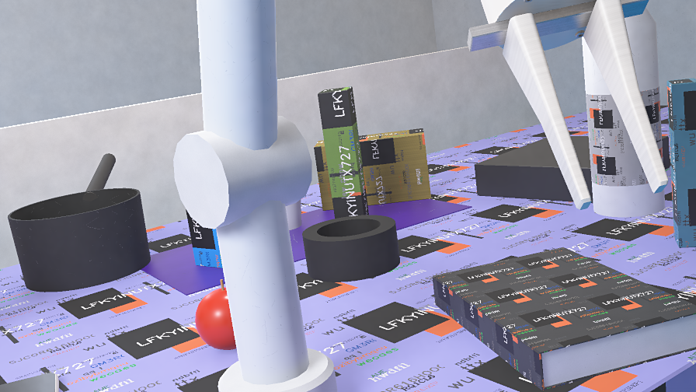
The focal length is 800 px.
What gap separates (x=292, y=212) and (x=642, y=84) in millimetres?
501

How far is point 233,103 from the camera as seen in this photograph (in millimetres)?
527

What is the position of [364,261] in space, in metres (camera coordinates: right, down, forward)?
(0.019, 0.074, 0.891)

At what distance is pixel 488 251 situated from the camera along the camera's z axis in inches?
36.80

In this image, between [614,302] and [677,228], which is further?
[677,228]

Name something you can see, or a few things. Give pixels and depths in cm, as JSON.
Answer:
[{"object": "box", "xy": [384, 168], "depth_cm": 122.6}, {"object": "book", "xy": [565, 316], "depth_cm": 64.1}, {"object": "pot", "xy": [81, 236], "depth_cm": 99.1}]

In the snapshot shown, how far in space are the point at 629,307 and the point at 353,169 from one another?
1.652 feet

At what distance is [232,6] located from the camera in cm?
50.4

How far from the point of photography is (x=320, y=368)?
1.948 ft

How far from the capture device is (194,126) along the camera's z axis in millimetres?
1556

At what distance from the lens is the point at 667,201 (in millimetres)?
1042

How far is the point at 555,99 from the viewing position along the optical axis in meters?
0.37

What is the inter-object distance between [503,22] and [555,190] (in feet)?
2.52

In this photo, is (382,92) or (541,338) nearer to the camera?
(541,338)

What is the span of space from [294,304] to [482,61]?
5.006ft

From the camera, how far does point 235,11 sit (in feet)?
1.66

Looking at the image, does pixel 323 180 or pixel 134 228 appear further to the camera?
pixel 323 180

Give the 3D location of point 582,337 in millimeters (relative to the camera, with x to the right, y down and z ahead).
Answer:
(177, 106, 598)
